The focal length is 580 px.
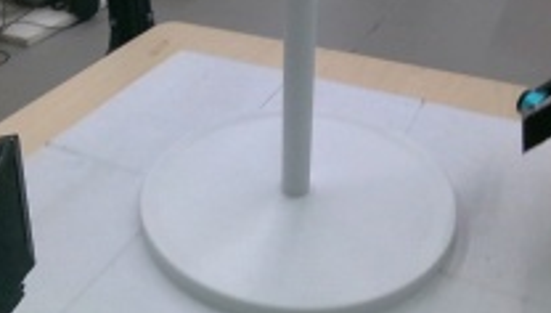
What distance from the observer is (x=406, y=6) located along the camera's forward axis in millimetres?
2399

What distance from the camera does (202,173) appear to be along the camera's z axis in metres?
0.41

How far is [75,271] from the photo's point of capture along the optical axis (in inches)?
13.58

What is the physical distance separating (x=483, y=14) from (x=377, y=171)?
213.4 centimetres

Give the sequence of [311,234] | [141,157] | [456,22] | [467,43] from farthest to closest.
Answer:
[456,22] > [467,43] > [141,157] > [311,234]

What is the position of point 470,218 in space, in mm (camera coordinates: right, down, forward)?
(127, 40, 386)

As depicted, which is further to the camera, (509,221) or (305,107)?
(509,221)

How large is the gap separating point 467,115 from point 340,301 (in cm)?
24.7

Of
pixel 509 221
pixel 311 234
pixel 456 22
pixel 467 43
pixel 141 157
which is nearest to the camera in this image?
pixel 311 234

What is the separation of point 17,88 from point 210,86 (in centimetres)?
150.9

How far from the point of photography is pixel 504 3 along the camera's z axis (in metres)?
2.41

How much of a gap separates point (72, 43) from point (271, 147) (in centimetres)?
186.6

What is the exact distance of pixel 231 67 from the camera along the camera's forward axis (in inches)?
22.28

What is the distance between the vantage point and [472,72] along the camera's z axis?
1898 mm

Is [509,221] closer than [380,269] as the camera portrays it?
No

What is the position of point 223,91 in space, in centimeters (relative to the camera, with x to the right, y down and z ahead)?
(-4.8, -6.0, 52.5)

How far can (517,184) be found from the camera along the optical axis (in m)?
0.42

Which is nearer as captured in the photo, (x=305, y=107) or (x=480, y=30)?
(x=305, y=107)

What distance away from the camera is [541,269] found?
35.1 centimetres

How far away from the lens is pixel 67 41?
210.5 cm

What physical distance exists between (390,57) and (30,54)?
4.221 feet

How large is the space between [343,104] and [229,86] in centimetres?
10.8

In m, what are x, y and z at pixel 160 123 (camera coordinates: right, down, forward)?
(-0.098, -0.028, 0.483)
